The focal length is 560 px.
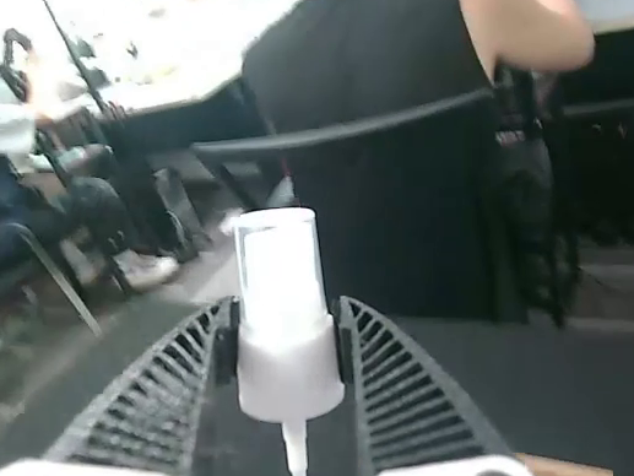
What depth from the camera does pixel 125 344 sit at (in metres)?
0.750

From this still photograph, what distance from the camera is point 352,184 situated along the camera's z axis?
821 millimetres

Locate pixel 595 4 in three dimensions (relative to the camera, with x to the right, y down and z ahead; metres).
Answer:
(0.710, -0.596, 1.404)

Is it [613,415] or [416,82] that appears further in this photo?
[416,82]

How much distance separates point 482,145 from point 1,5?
2.637m

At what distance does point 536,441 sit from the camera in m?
0.450

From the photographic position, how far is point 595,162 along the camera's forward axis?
150.8 cm

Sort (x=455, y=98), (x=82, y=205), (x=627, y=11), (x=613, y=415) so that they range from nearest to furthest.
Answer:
(x=613, y=415), (x=455, y=98), (x=627, y=11), (x=82, y=205)

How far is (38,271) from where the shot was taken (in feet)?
6.876

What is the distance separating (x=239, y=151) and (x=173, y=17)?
2.029 m

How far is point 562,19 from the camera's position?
2.560ft

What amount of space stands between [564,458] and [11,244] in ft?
6.664

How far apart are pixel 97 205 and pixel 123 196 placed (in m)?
0.177

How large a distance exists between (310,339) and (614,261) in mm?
1671

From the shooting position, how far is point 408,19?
0.739m

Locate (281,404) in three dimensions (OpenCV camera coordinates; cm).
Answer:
(-0.8, 3.7, 12.7)

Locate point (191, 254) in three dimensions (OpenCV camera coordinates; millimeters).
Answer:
(-567, 75, 2514)

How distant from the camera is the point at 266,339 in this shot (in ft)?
0.412

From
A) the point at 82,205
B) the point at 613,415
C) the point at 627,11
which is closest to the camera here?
the point at 613,415

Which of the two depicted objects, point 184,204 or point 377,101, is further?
point 184,204

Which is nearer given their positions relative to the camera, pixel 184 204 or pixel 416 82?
pixel 416 82

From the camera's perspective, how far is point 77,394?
2.284 feet

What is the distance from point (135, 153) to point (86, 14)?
2.801 ft
